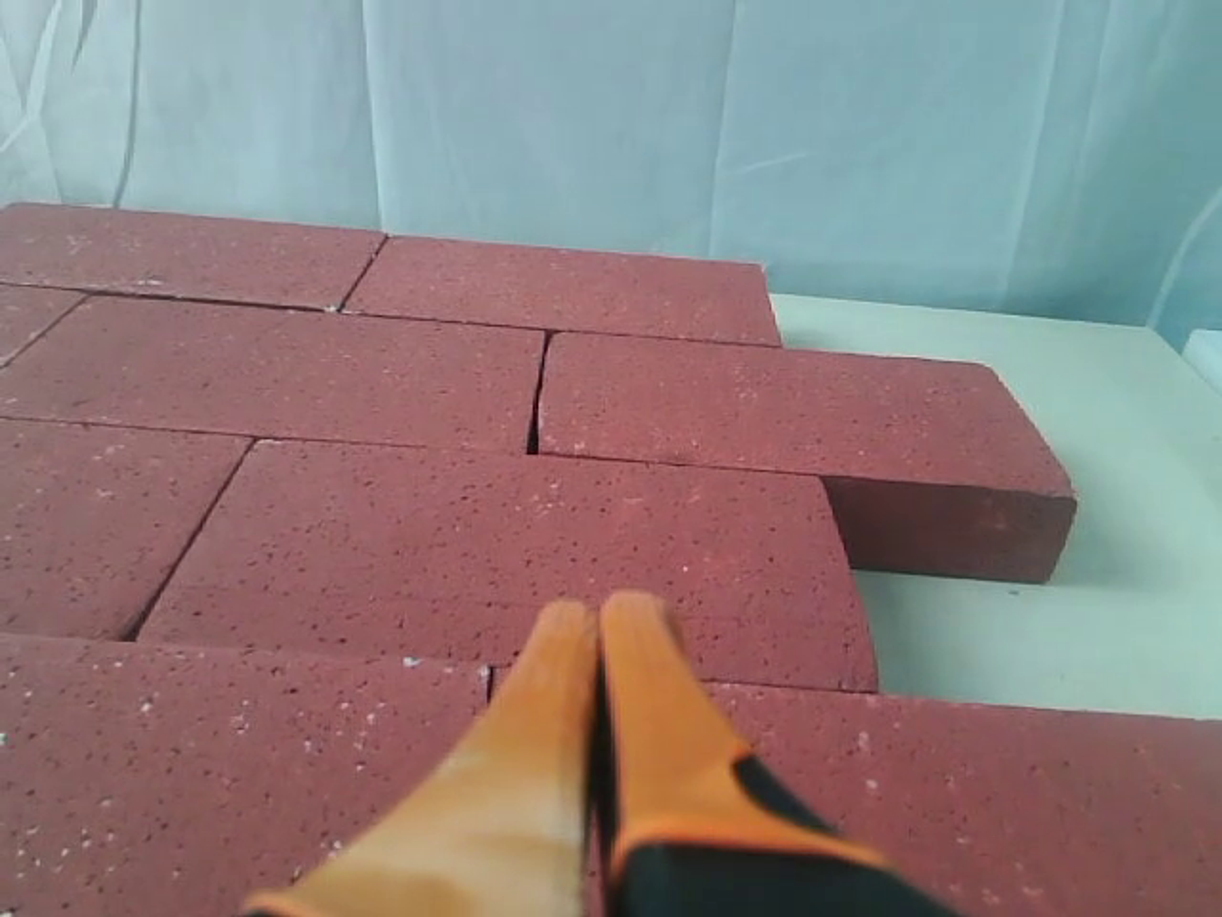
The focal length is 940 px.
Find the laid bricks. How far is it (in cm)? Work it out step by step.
Position in the image: (516, 554)
Edge pixels: (200, 537), (852, 584)
Apparent size = sqrt((852 - 200)^2 + (584 - 537)^2) = 654 px
True size ≈ 23.3 cm
Depth = focal length * true size / apparent size = 940 * 23.3 / 654 = 33.5 cm
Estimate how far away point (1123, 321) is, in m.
0.680
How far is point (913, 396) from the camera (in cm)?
46.3
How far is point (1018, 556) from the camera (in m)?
0.416
